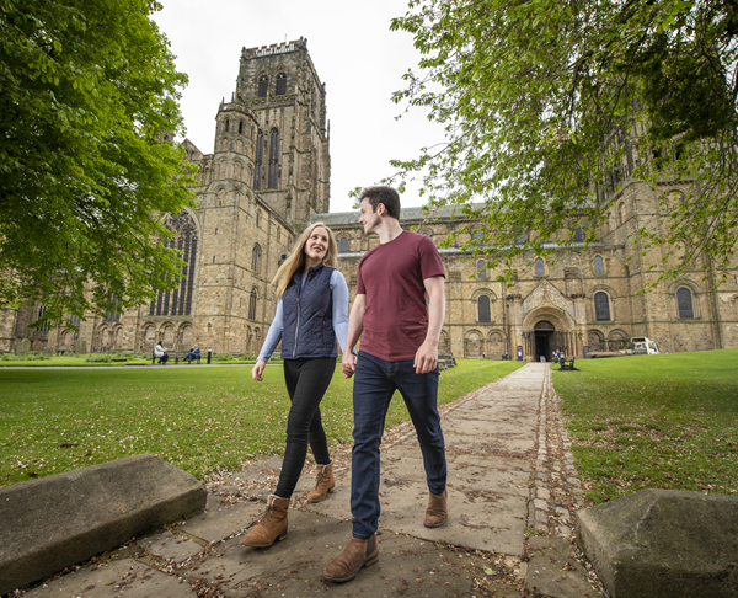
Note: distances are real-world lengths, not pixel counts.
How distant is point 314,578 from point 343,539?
1.33 feet

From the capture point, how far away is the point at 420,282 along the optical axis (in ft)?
7.64

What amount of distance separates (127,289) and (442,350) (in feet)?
91.6

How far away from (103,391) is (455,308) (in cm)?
2953

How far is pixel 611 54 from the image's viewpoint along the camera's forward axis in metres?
4.90

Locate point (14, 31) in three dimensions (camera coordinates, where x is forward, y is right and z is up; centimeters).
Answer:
(494, -490, 369)

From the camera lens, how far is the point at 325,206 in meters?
49.3

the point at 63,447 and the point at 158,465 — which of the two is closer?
the point at 158,465

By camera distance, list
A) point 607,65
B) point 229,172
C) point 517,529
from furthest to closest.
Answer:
point 229,172
point 607,65
point 517,529

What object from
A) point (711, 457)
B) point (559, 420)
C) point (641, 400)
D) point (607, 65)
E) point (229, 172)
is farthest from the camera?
point (229, 172)

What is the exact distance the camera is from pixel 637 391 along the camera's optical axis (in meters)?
8.88

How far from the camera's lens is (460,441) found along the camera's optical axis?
473 cm

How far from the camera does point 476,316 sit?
1336 inches

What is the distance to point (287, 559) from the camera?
196cm

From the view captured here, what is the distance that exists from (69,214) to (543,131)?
29.2 feet

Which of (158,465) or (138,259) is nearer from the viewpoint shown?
(158,465)

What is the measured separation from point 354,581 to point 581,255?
121 ft

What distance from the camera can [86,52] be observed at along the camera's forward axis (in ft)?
21.5

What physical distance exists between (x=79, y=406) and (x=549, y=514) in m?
7.37

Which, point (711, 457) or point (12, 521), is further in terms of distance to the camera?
point (711, 457)

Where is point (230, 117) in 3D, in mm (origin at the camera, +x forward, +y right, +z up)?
(30875, -11939, 15653)

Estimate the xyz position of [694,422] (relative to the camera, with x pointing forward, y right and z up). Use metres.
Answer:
(5.29, 4.81, -1.83)

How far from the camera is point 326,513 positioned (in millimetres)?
2551
